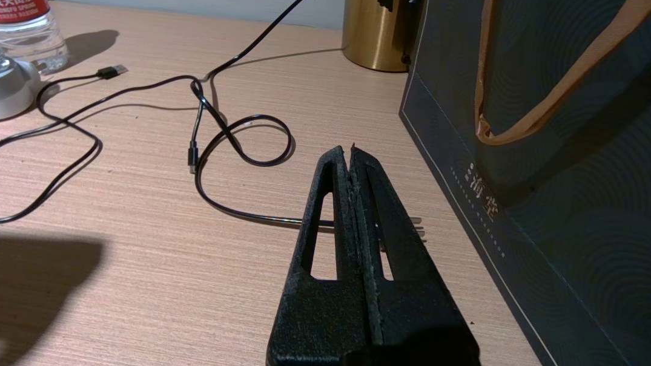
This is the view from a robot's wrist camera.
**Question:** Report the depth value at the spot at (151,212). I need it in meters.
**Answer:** 0.304

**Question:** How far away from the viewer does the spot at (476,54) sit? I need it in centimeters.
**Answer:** 26.2

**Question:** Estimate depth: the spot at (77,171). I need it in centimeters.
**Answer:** 33.1

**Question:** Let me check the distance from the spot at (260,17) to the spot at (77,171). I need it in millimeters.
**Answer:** 395

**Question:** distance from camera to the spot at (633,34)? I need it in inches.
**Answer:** 6.3

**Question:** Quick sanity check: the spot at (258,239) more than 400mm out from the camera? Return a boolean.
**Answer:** false

